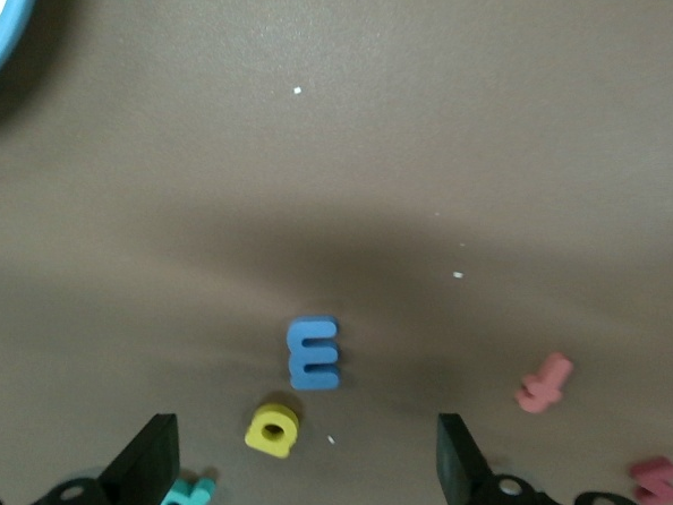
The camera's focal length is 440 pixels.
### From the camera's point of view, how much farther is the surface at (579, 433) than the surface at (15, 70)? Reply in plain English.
Roughly 50 mm.

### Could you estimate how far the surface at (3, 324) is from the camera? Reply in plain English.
That's 214 mm.

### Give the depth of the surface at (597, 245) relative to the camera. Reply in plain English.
Somewhere near 207 mm.

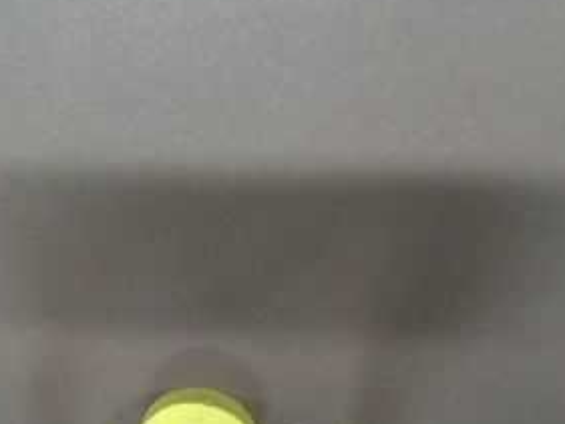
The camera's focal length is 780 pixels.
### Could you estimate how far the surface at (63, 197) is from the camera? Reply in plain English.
That's 145 mm.

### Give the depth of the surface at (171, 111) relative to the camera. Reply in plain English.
Somewhere near 143 mm.

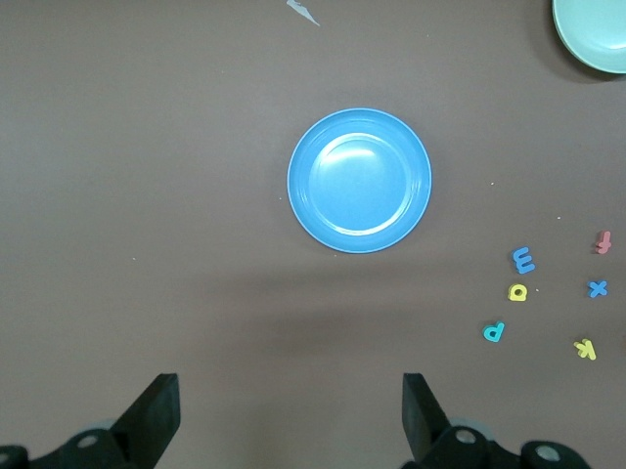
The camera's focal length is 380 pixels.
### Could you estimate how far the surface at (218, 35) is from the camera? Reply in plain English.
That's 518 mm.

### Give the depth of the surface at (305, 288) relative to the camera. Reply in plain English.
Somewhere near 568 mm.

